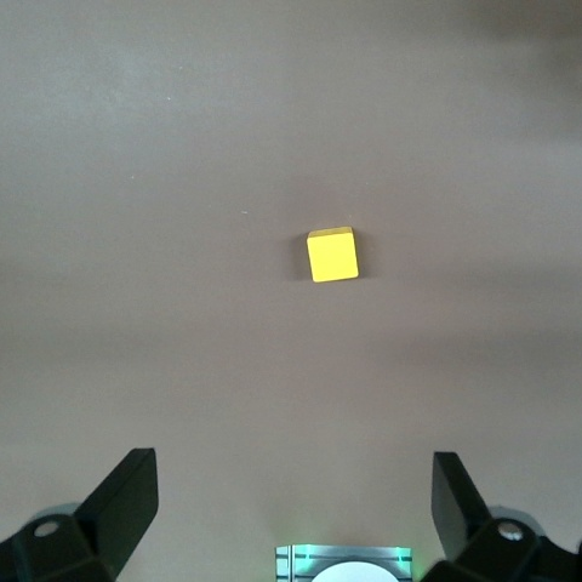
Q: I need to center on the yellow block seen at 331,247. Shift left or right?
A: Right.
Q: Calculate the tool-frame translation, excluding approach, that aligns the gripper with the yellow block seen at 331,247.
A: Right: 1.6cm / up: 6.8cm.
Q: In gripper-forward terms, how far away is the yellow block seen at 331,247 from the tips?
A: 34.5cm.
